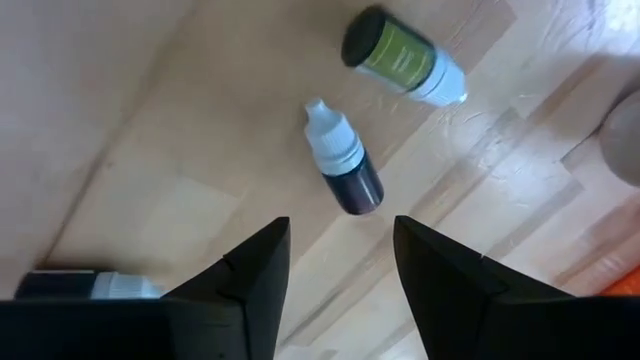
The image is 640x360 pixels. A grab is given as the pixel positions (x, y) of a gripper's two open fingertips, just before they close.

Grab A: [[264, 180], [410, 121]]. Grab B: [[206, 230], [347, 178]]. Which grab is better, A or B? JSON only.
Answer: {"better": "A", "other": "finger_hits_object"}

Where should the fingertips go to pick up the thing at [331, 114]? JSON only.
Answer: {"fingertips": [[290, 177], [385, 123]]}

